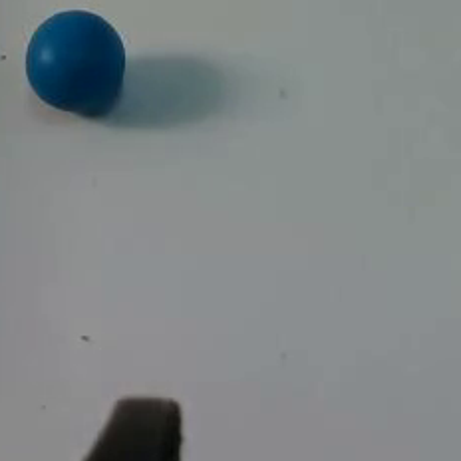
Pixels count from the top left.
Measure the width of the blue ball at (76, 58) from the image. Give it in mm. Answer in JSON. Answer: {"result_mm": 40}
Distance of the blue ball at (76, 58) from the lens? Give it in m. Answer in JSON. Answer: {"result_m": 0.478}
